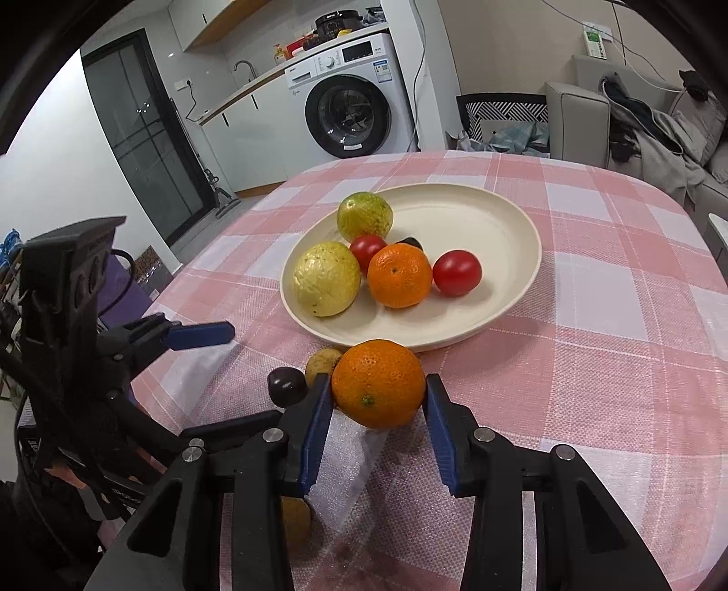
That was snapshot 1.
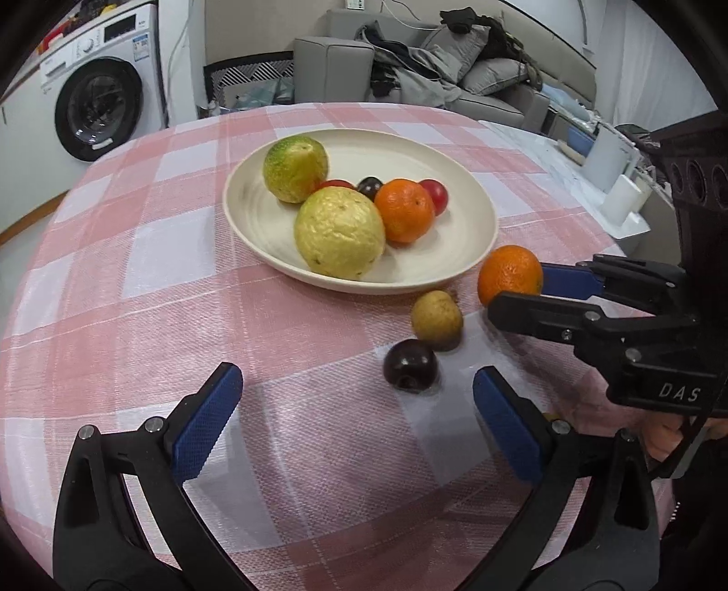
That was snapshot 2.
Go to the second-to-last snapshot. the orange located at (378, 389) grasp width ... 3.9 cm
